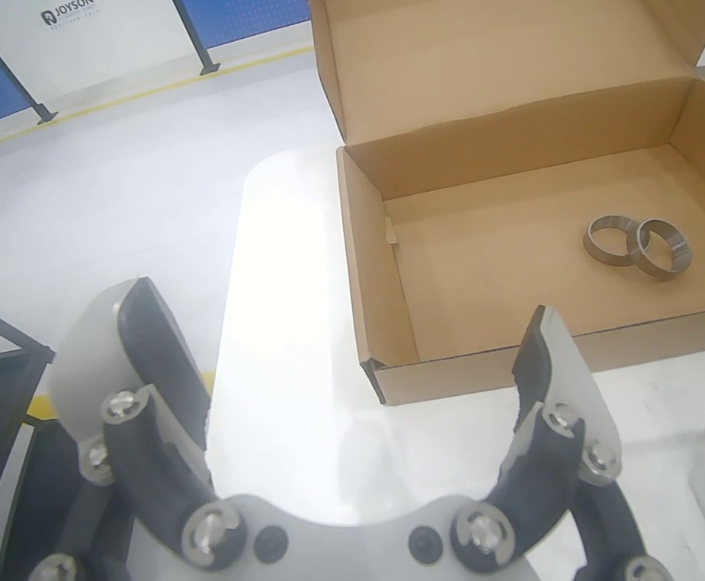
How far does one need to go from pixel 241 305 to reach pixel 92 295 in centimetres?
147.1

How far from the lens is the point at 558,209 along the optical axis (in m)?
0.317

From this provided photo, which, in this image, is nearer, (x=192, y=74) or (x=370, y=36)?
(x=370, y=36)

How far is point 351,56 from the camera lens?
355mm

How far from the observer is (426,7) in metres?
0.358

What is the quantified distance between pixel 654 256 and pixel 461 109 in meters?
0.195

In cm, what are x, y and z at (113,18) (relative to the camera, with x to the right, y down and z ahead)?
(-163.8, -186.0, 237.1)

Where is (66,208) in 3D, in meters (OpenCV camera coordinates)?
(-1.533, -0.441, 1.901)

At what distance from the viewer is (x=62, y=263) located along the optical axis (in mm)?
1618

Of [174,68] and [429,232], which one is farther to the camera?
[174,68]

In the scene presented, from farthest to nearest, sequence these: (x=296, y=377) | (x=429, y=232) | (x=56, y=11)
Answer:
(x=56, y=11) → (x=429, y=232) → (x=296, y=377)

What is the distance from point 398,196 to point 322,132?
1633mm

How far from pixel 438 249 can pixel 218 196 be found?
157.9 centimetres

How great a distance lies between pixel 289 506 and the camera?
225mm

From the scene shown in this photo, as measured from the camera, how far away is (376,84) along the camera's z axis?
1.112ft

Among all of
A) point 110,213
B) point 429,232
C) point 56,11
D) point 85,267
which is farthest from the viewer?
point 56,11

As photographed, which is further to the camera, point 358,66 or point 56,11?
point 56,11

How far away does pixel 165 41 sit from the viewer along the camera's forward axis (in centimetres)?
251.9

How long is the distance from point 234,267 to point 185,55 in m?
3.009

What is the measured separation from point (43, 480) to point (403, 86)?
53.14 inches

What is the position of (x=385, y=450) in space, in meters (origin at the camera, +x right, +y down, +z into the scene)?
(0.021, 0.103, 0.234)

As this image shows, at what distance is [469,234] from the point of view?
12.60 inches

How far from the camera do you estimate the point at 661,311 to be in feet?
0.810
